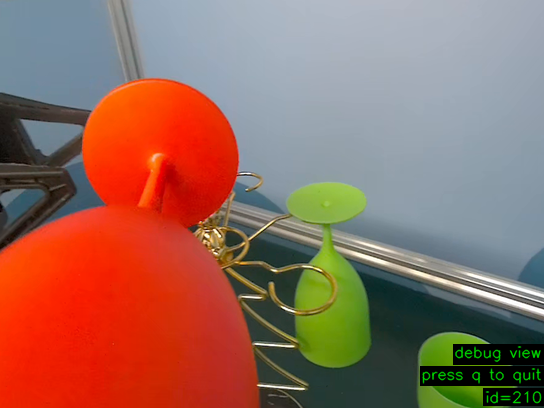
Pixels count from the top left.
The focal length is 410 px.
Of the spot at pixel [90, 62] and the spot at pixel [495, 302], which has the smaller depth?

the spot at pixel [495, 302]

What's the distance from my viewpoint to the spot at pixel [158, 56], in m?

0.860 metres

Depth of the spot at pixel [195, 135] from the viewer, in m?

0.158 metres

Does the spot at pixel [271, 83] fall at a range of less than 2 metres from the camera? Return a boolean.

true

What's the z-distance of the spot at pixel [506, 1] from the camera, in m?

0.503 metres

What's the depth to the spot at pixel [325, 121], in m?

0.710 metres

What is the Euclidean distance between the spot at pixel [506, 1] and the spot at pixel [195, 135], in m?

0.504 metres

